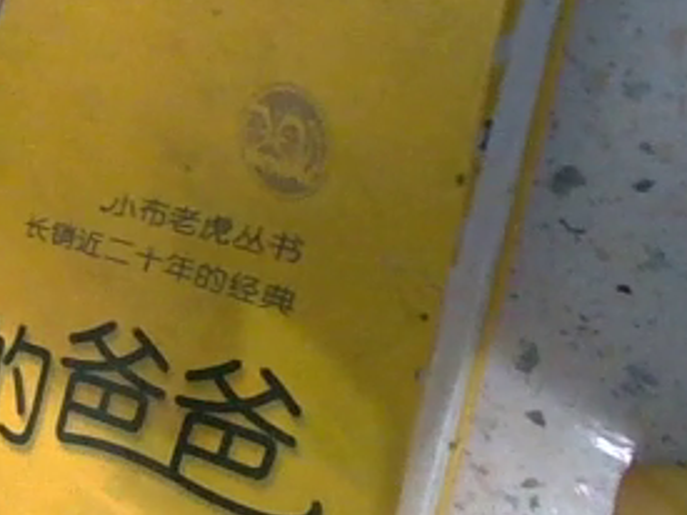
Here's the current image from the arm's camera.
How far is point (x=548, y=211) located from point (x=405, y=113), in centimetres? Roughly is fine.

Around 2 cm.

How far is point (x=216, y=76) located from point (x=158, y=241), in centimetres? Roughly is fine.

Around 2 cm.

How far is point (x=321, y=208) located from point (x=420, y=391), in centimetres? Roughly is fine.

Around 2 cm.

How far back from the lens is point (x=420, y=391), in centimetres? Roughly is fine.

It's about 8 cm away.

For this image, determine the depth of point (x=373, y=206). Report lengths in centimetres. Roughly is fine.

8 cm.

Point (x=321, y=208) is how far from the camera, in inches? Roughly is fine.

Somewhere near 3 in.

